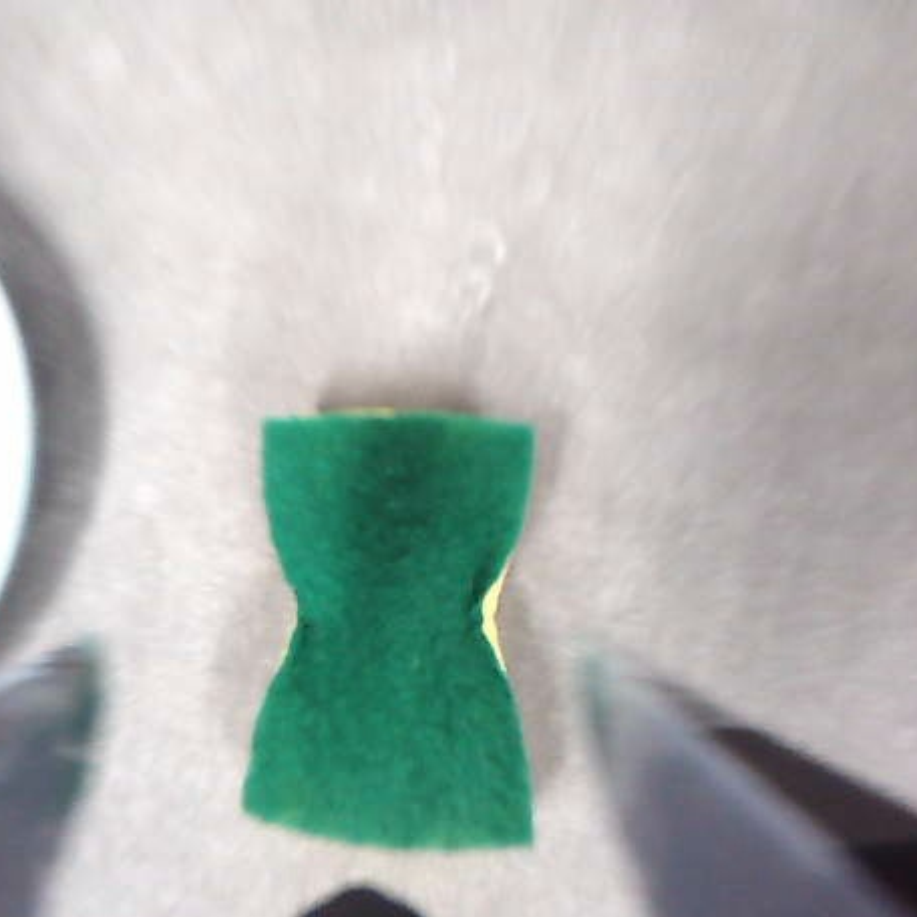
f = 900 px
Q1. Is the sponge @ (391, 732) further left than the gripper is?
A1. no

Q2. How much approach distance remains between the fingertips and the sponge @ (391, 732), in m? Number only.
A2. 0.055

